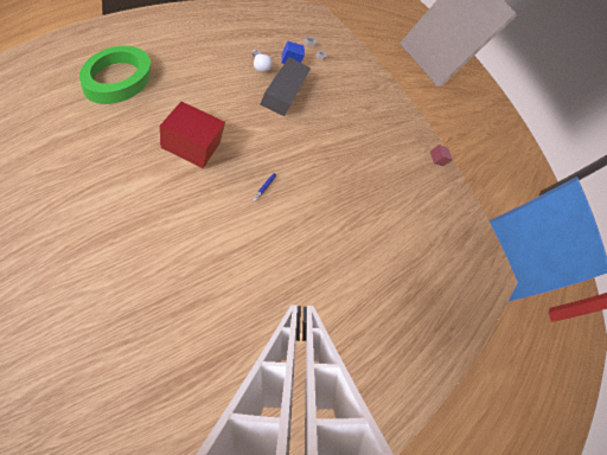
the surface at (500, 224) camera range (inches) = 51
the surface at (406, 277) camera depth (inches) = 16
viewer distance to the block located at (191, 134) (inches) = 12
